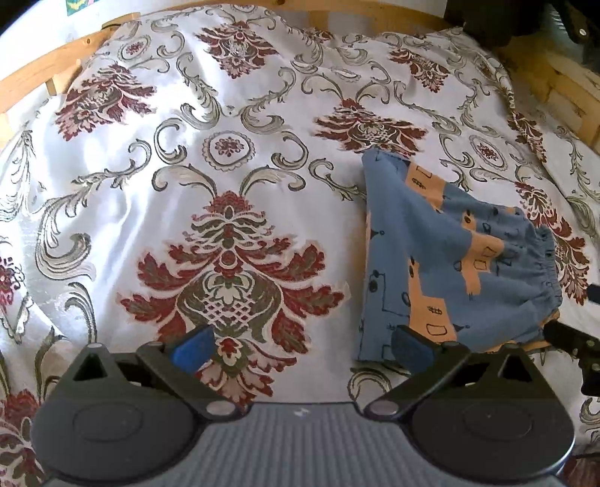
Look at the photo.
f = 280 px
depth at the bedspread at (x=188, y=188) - 10.0 in
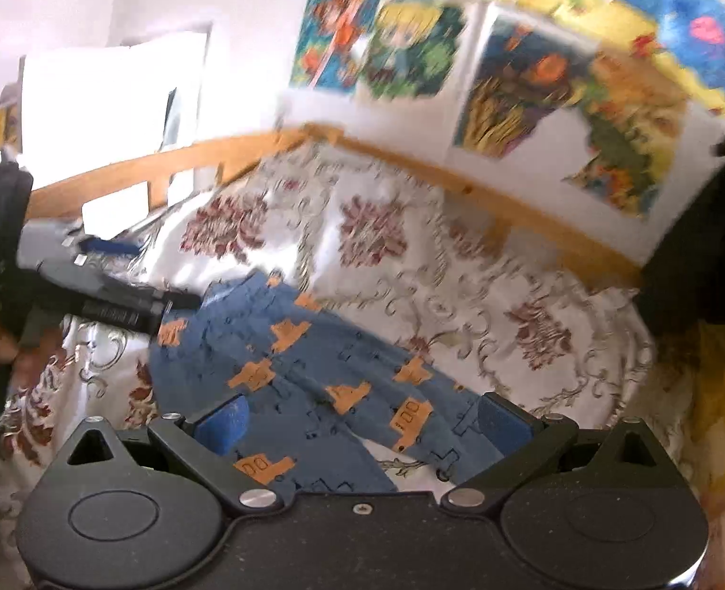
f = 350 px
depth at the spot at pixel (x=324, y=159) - 28.8 in
